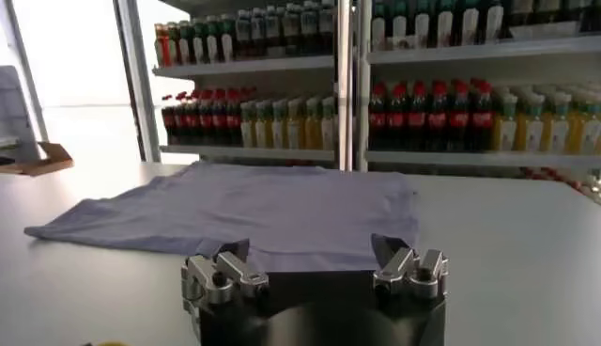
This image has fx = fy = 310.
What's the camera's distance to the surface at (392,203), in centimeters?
Somewhere near 41.9 centimeters.
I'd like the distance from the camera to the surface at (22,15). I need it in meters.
2.166 meters.
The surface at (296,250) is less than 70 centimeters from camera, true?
Yes.
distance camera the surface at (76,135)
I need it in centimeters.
Roughly 243.8 centimeters.
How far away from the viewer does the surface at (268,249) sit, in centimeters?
Estimated at 34.0 centimeters.
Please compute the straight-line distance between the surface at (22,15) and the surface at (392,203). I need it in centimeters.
295.7 centimeters
